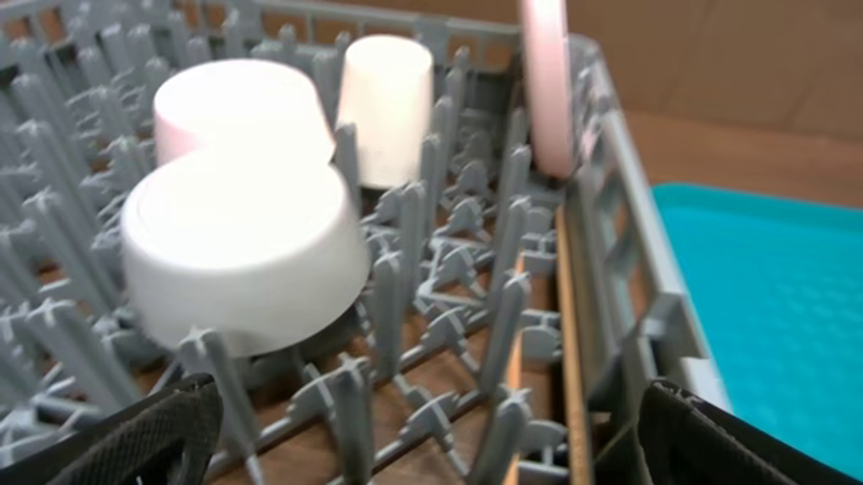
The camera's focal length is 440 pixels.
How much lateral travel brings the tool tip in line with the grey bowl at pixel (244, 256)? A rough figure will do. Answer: It comes to 3 in left.
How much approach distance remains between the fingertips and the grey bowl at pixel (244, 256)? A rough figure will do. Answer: Around 3 in to go.
